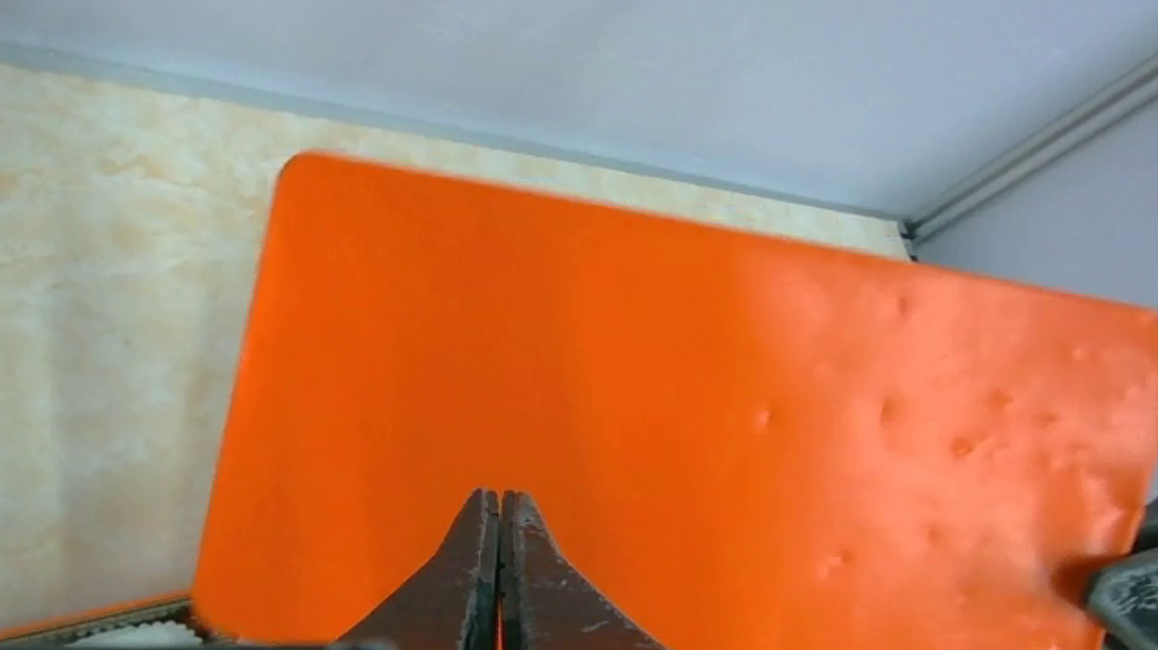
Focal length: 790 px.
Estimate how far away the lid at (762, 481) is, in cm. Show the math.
True size ≈ 30.3 cm
Edges: (236, 386), (1128, 548)
Apparent size = √((1128 − 236)² + (548 − 386)²) = 907 px
Depth = focal length × true size / apparent size = 790 × 30.3 / 907 = 26.4 cm
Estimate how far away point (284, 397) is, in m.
0.292
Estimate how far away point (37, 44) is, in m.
0.495
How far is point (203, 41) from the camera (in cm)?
51.5
